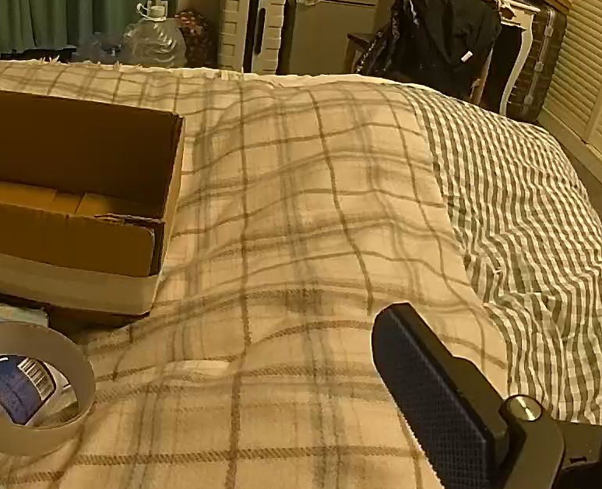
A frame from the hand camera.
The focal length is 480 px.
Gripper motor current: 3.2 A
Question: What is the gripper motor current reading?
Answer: The gripper motor current is 3.2 A.

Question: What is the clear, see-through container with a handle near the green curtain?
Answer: Jug

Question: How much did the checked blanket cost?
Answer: Can't tell from the photo.

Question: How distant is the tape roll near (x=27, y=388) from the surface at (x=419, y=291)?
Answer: 28.2 centimetres

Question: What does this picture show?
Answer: An open cardboard box and a roll of tape lie on a bed with a plaid blanket, with a dark gripper finger reaching in from the lower right and household clutter behind.

